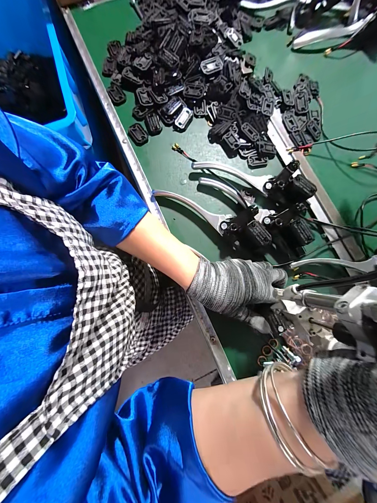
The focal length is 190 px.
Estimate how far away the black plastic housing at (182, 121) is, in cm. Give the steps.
Endpoints: (190, 109), (176, 131)
Actual size ≈ 5.0 cm
Size in pixels = sqrt((190 - 176)^2 + (131 - 109)^2) = 26 px
Depth = focal length * actual size / size in pixels = 190 * 5.0 / 26 = 36.5 cm
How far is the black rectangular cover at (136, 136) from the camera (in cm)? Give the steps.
Endpoints: (130, 125), (145, 144)
Actual size ≈ 4.5 cm
Size in pixels = sqrt((145 - 130)^2 + (144 - 125)^2) = 24 px
Depth = focal length * actual size / size in pixels = 190 * 4.5 / 24 = 35.6 cm
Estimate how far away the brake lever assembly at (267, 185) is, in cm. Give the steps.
Endpoints: (191, 167), (299, 166)
Actual size ≈ 18.9 cm
Size in pixels = sqrt((299 - 191)^2 + (167 - 166)^2) = 108 px
Depth = focal length * actual size / size in pixels = 190 * 18.9 / 108 = 33.2 cm
